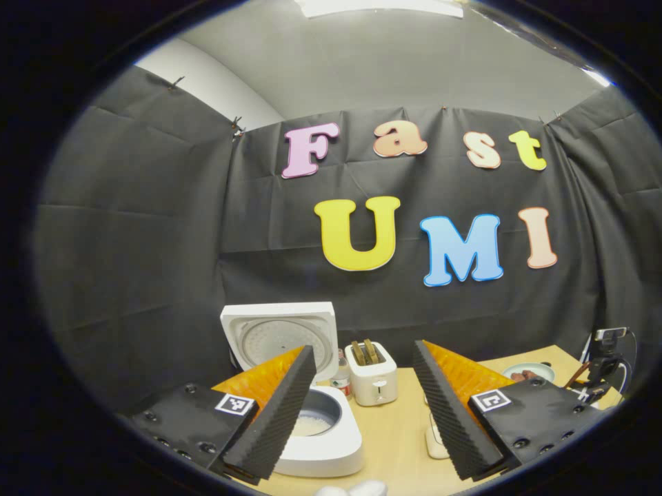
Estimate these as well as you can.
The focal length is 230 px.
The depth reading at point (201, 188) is 94.2 cm.
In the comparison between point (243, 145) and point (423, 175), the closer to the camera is point (423, 175).
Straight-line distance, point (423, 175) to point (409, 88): 184.5 cm.
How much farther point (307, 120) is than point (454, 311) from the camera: 29.7 cm.
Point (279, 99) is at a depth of 219.3 cm.
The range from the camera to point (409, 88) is 166.6 cm.
